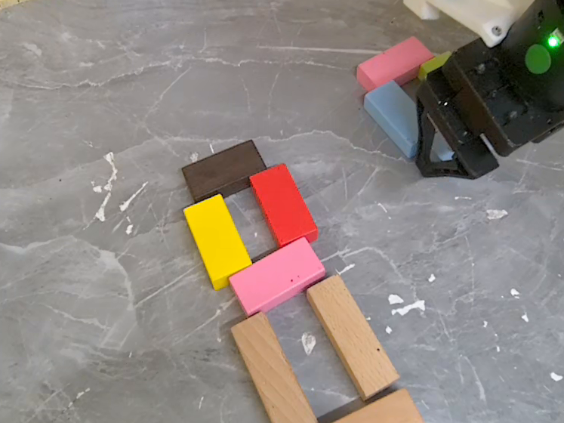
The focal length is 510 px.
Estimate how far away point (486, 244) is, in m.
0.359
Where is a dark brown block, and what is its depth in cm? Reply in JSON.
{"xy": [220, 174], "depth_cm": 38.1}
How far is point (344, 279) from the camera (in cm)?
35.3
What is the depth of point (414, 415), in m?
0.296
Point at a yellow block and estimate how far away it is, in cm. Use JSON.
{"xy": [210, 221], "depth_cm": 36.2}
